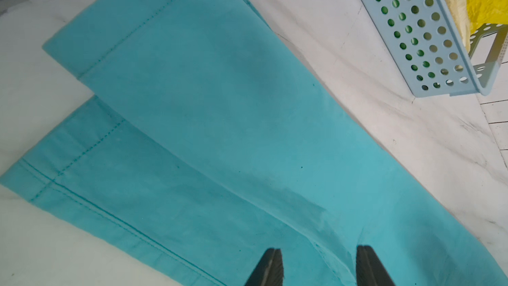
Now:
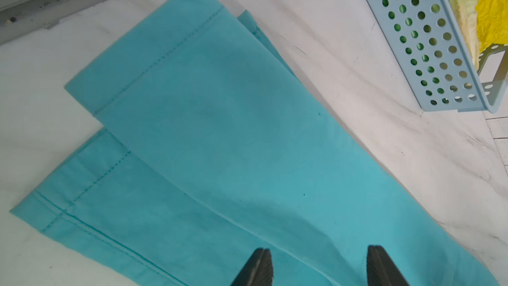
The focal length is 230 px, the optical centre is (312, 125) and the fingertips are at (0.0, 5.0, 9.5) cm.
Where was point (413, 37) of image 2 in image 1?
[401, 20]
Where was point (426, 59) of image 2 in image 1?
[415, 42]
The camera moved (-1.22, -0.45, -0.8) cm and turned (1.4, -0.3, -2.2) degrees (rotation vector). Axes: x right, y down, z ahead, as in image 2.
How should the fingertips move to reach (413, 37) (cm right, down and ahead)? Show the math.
Match in image 1: (401, 20)
Lens distortion: small
Corrected for the turn = (401, 20) rotated by (-1.4, 0.3, 2.2) degrees = (405, 30)
Parallax in x = 405 - 413 = -8 px, too small to triangulate
Estimated depth ~ 26.4 cm
Right of the camera ~ 11.6 cm
Down from the camera ~ -9.5 cm
From the fingertips = (right, down, depth) - fingertips = (11.6, -9.5, 26.4) - (0.0, 5.0, 9.5) = (11.6, -14.5, 16.9) cm
Is that point where the fingertips would close? no
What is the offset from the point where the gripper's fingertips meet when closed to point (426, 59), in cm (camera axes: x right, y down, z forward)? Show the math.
Match in image 1: (415, 42)
Lens distortion: small
Corrected for the turn = (415, 42) rotated by (-1.4, 0.3, 2.2) degrees = (419, 52)
Parallax in x = 419 - 426 = -7 px, too small to triangulate
Estimated depth ~ 27.4 cm
Right of the camera ~ 13.5 cm
Down from the camera ~ -7.4 cm
From the fingertips = (right, down, depth) - fingertips = (13.5, -7.4, 27.4) - (0.0, 5.0, 9.5) = (13.5, -12.4, 17.9) cm
Is that point where the fingertips would close? no
